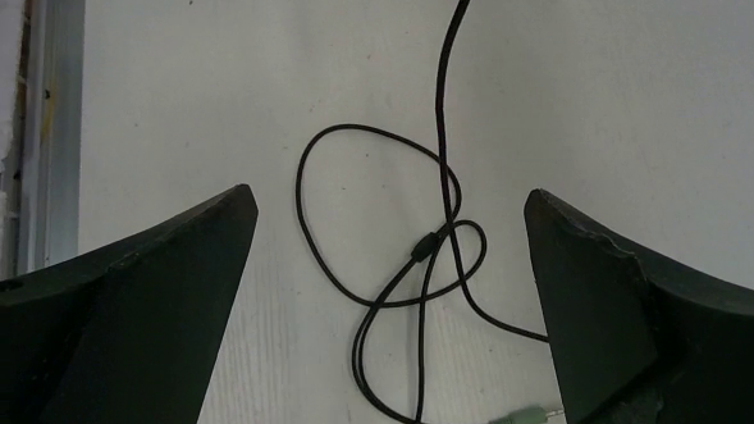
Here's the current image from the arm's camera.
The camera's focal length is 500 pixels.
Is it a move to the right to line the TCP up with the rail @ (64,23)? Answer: No
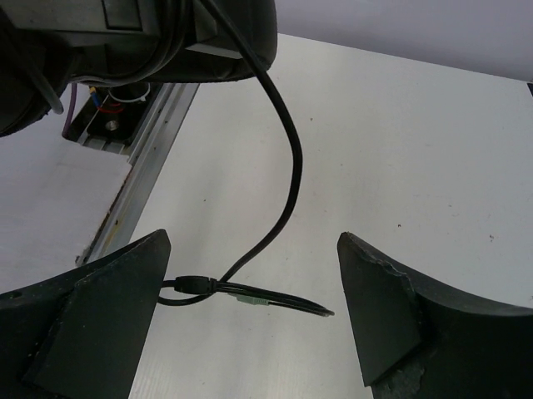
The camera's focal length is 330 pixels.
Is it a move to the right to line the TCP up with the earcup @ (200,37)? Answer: No
